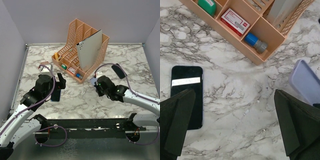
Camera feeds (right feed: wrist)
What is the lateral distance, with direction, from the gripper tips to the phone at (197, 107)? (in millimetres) left by 92 mm
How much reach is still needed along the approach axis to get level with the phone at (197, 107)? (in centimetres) 7.1 cm
